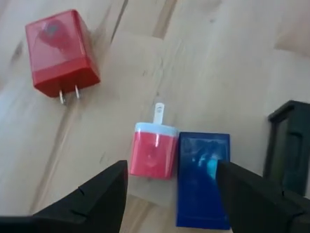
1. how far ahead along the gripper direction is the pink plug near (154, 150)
about 31 millimetres
